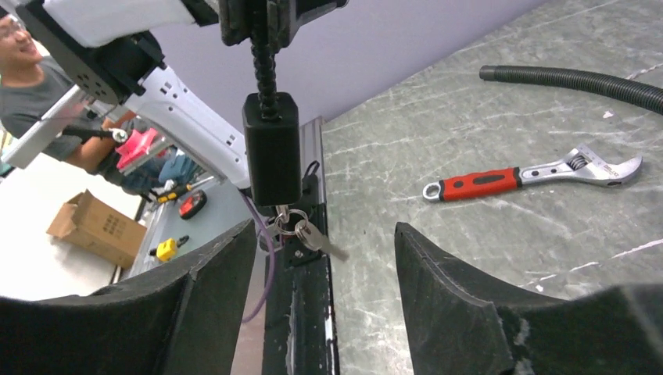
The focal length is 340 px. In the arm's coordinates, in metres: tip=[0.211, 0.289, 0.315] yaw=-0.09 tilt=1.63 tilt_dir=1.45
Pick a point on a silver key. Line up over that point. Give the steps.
Silver key: at (313, 233)
Where the gripper would land: below the picture
Error right in the picture ~ -0.211 m
Error up in the picture ~ 0.258 m
Picture right, in the arm's axes = (cos(yaw), sin(yaw)) = (cos(-0.09), sin(-0.09)) = (0.996, -0.090)
Picture up, in the arm's axes = (-sin(yaw), cos(yaw)) = (0.090, 0.996)
Move = error right * picture right + error up * picture up = -0.211 * (0.996, -0.090) + 0.258 * (0.090, 0.996) = (-0.187, 0.276) m
Target = tip + move = (0.211, 0.289) + (-0.187, 0.276) = (0.024, 0.565) m
Length of the move = sqrt((-0.187)**2 + 0.276**2) = 0.333 m
Lined up before moving (within 0.02 m)? 0.333 >= 0.02, so no
